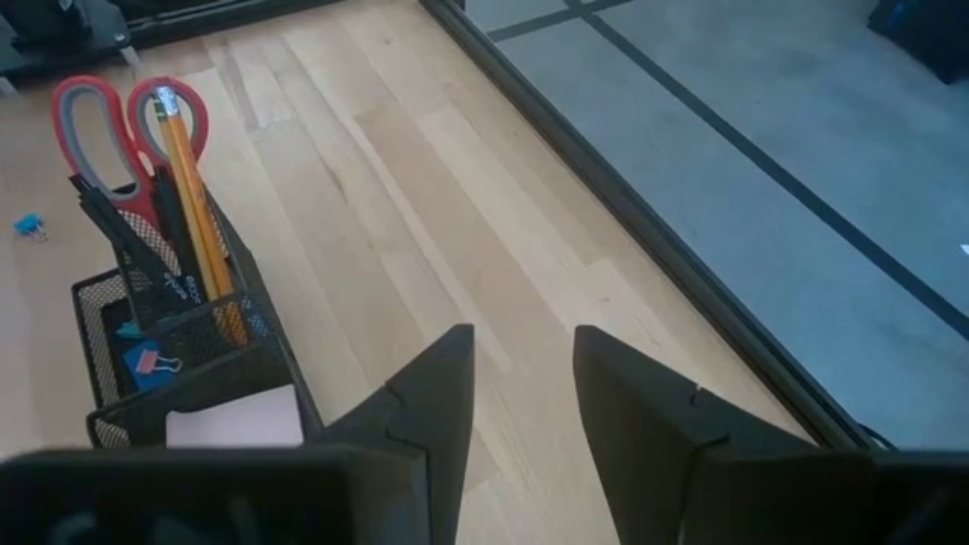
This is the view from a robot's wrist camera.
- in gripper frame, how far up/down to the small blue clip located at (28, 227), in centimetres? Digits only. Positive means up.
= -4.5
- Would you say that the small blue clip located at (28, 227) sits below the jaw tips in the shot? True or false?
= False.
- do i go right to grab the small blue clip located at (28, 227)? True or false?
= False.
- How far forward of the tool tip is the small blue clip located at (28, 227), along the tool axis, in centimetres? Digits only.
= 26.1
